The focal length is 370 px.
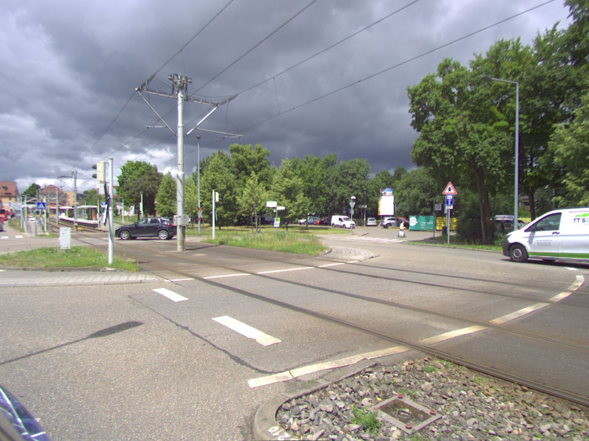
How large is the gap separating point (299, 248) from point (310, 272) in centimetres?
632

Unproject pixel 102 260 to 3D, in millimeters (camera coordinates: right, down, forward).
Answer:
(-6214, 1247, 11971)

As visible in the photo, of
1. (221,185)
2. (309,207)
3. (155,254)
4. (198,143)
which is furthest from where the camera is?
(309,207)

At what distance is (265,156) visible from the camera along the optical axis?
61.0m

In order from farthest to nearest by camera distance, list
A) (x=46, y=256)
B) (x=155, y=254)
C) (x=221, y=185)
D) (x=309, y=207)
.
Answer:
(x=309, y=207)
(x=221, y=185)
(x=155, y=254)
(x=46, y=256)

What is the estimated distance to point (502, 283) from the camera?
7.72 meters

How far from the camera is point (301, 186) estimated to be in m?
43.0

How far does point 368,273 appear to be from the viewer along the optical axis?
9388mm

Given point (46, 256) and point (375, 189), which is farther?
point (375, 189)

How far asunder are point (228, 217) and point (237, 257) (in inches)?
1293

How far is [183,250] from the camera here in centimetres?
1676

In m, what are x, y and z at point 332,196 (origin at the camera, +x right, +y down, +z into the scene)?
(6.62, -4.12, 63.59)

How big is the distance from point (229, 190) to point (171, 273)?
123 feet

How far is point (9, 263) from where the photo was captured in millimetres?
11634

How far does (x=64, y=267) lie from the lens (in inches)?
415

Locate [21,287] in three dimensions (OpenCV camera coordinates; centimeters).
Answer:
(-592, 141, 804)

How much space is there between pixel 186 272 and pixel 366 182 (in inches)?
2033

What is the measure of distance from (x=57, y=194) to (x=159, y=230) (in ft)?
210

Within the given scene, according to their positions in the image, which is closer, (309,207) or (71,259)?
(71,259)

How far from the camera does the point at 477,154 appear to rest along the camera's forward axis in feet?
76.0

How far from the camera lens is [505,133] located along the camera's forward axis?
21936mm

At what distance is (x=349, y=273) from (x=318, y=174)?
4133 centimetres
